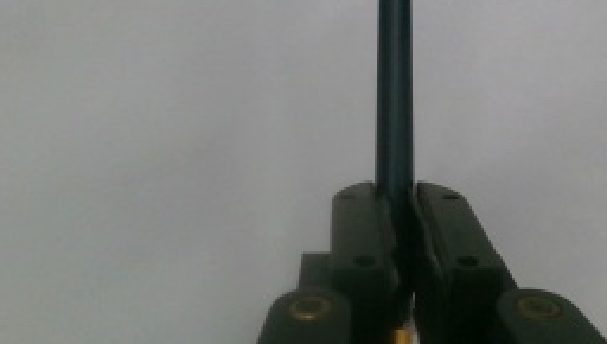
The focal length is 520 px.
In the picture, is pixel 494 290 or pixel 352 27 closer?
pixel 494 290

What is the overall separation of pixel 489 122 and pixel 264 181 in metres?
0.075

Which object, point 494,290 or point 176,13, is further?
point 176,13

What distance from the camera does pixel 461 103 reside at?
165 mm

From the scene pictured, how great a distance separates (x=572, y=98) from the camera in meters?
0.166

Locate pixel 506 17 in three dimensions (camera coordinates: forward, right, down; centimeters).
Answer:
(17.0, 6.8, -5.2)

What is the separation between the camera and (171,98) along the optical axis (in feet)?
0.529

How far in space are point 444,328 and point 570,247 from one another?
107 mm

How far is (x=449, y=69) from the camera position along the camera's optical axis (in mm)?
166

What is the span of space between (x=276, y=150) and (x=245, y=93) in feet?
0.066

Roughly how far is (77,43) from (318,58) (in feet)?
0.240

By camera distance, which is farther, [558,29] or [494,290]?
[558,29]

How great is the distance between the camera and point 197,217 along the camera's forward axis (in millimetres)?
156

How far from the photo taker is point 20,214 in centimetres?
15.4

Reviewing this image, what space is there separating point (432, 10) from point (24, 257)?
146 mm

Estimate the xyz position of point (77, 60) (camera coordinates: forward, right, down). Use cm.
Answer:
(16.2, -6.7, -3.3)

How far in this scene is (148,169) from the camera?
158 millimetres

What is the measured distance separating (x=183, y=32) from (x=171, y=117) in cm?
2.7

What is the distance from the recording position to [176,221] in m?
0.155

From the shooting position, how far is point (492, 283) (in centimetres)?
7.3

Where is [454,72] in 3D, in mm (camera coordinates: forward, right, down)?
(166, 50, -33)
